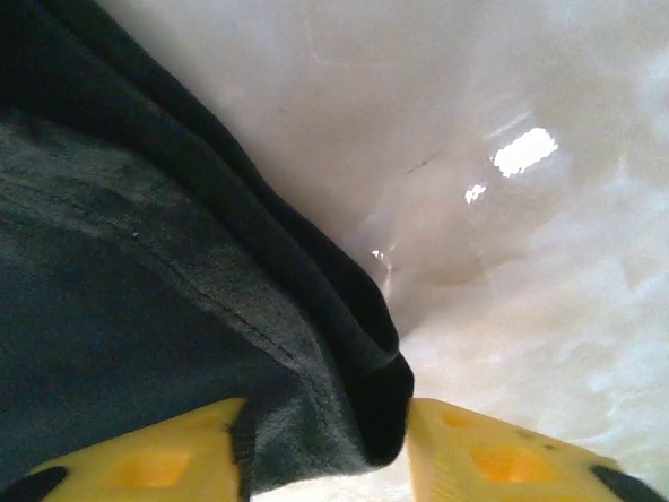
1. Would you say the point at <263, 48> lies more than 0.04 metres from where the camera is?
Yes
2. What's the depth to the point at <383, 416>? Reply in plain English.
Depth: 0.099 metres.
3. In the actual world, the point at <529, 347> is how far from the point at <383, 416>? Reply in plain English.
About 0.041 metres apart.
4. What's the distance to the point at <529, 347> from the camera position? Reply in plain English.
I'd say 0.109 metres.
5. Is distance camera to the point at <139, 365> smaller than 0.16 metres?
Yes
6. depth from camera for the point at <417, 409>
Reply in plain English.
Roughly 0.085 metres from the viewpoint.
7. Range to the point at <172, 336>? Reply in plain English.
Roughly 0.100 metres.
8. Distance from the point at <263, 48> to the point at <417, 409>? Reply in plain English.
Looks like 0.072 metres.
